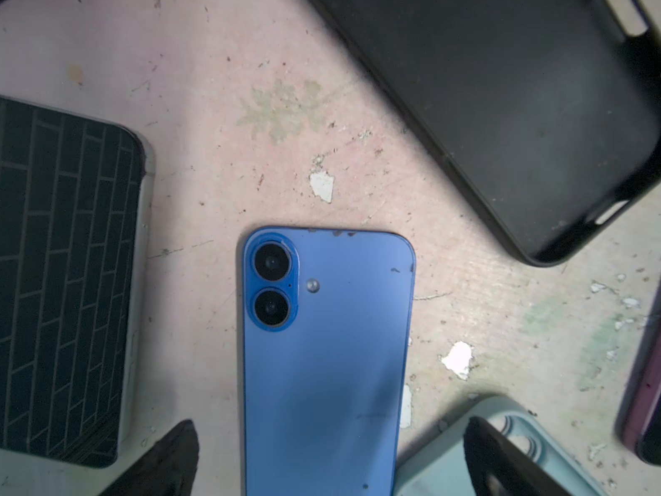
Teleop check — nudging the hand 0.022 m forward, would it still be short of the blue phone at column 327, row 283? Answer yes or no.
Answer:
yes
In the camera's picture, would you move the gripper up or down to point at the blue phone at column 327, row 283?
Answer:
up
